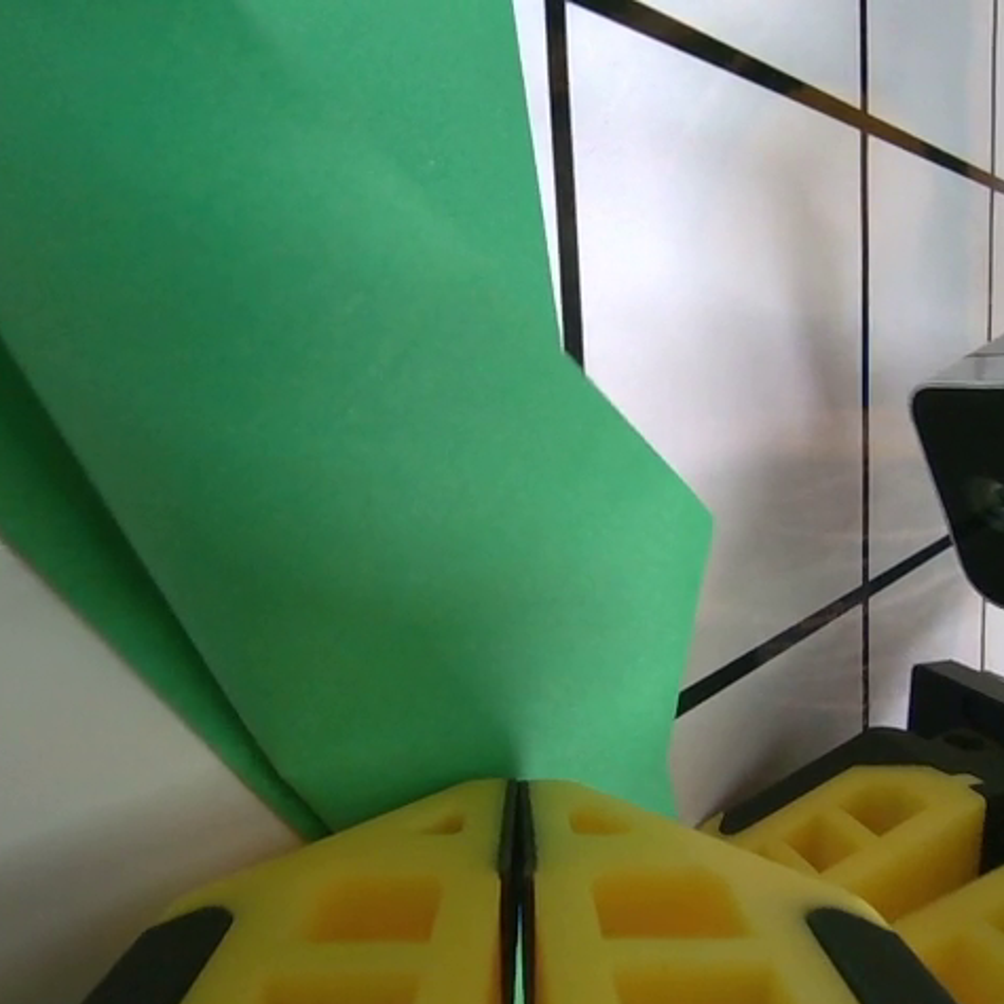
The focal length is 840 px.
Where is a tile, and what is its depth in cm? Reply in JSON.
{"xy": [717, 189], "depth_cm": 13.1}
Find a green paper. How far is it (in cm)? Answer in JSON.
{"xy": [239, 227], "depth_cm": 6.9}
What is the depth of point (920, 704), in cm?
16.0
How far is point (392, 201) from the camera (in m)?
0.083
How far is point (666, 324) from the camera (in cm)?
12.3
